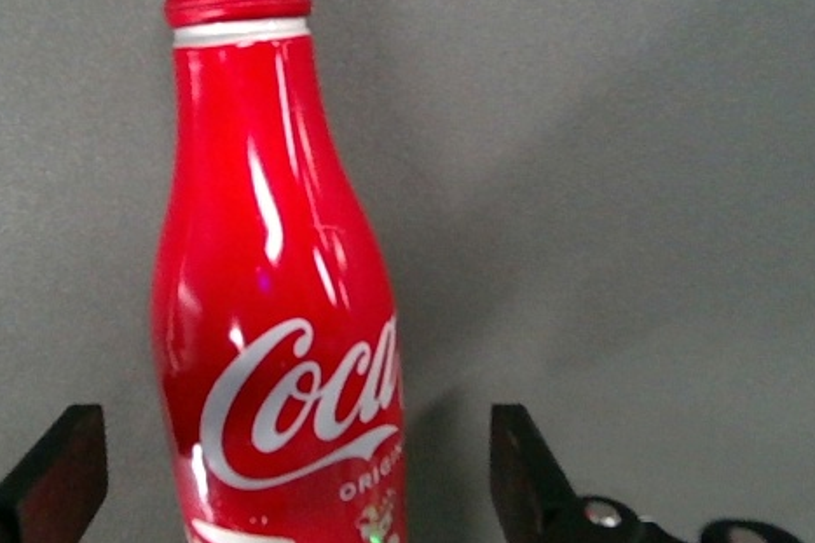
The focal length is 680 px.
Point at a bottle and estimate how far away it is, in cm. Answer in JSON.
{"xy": [273, 304], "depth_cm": 11.7}
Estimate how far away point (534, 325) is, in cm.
16.9
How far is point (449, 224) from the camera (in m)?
0.164
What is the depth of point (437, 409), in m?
0.172
